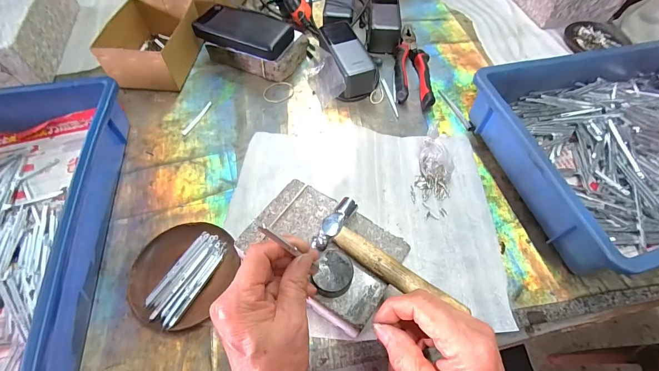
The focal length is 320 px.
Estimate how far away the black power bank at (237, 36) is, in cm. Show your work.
Opposite edges: (198, 17), (289, 43)
Actual span across the view ≈ 15.5 cm
Apparent span = √((289 - 198)² + (43 - 17)²) = 95 px
Depth = focal length · actual span / apparent span = 320 · 15.5 / 95 = 52.2 cm
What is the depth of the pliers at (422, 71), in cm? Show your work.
Opposite edges: (410, 26), (422, 110)
Actual span across the view ≈ 14.7 cm
Apparent span = √((422 - 410)² + (110 - 26)²) = 85 px
Depth = focal length · actual span / apparent span = 320 · 14.7 / 85 = 55.3 cm
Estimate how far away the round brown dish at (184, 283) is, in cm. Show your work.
Opposite edges: (130, 270), (237, 270)
Actual span across the view ≈ 11.9 cm
Apparent span = 237 - 130 = 107 px
Depth = focal length · actual span / apparent span = 320 · 11.9 / 107 = 35.6 cm
